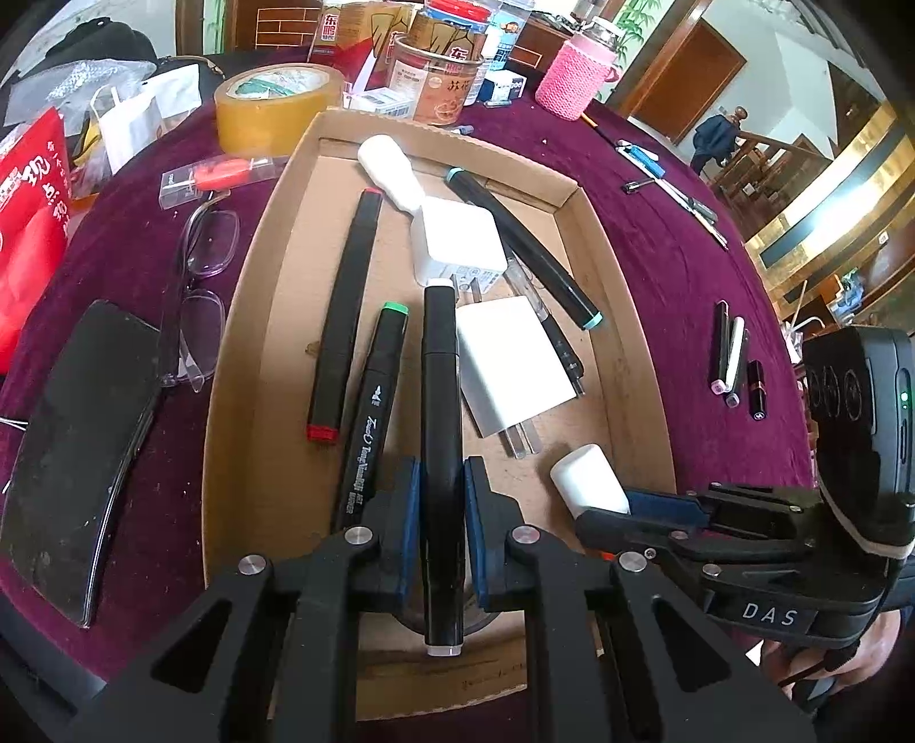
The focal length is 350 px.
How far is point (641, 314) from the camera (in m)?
0.254
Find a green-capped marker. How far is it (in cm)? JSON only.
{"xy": [372, 400], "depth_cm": 13.4}
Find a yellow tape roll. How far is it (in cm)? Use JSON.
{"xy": [275, 106], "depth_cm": 17.2}
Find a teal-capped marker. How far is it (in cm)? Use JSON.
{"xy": [526, 246], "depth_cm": 21.3}
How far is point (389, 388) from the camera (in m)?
0.140
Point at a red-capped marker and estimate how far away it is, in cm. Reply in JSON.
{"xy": [343, 320], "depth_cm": 14.5}
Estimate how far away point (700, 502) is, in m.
0.133
